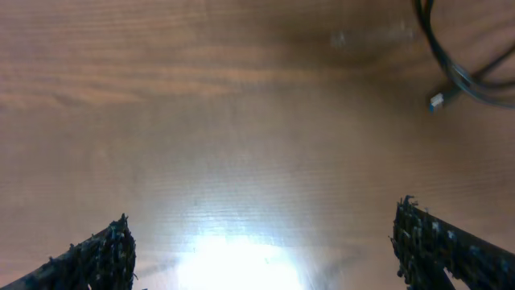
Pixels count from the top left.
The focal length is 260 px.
[request] Tell me how to nudge the arm so it's aiming right at the small pale plug at column 436, row 101. Answer in inches. Roughly is fine.
[reply] Shift it 7 inches right and 0 inches up.
